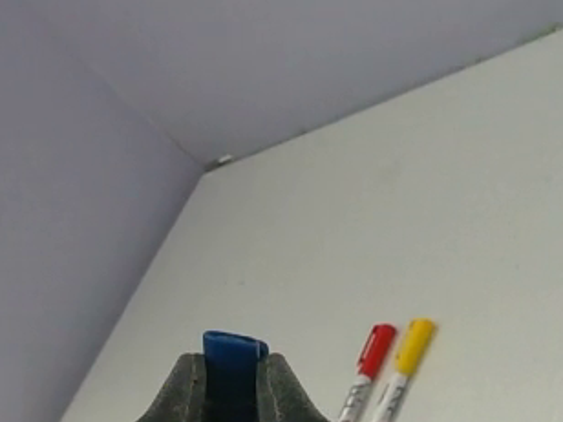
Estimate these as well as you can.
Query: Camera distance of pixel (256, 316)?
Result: About 0.630 m.
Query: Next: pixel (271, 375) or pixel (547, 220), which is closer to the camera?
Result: Pixel (271, 375).
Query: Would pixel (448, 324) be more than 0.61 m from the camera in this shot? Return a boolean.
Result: False
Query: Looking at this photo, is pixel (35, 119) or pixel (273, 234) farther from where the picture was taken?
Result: Pixel (35, 119).
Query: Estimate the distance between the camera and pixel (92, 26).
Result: About 0.887 m.
